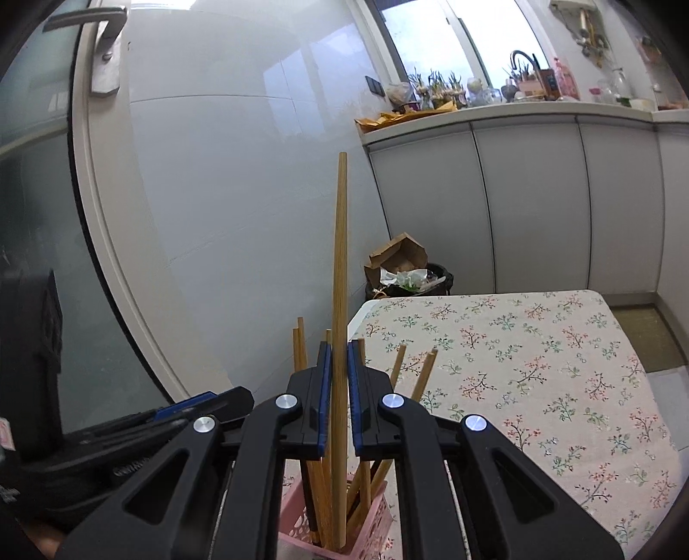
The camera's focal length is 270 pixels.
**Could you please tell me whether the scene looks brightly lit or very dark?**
Fairly brightly lit

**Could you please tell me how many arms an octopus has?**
An octopus has eight arms.

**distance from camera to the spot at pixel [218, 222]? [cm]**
44.4 centimetres

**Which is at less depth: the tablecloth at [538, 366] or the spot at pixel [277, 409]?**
the spot at pixel [277, 409]

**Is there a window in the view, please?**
Yes, there is.

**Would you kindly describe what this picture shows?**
A black gripper with blue-lined jaws holds a wooden chopstick above a pink container of chopsticks, beside a table with a floral cover in a kitchen.

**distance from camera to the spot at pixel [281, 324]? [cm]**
56.8 centimetres

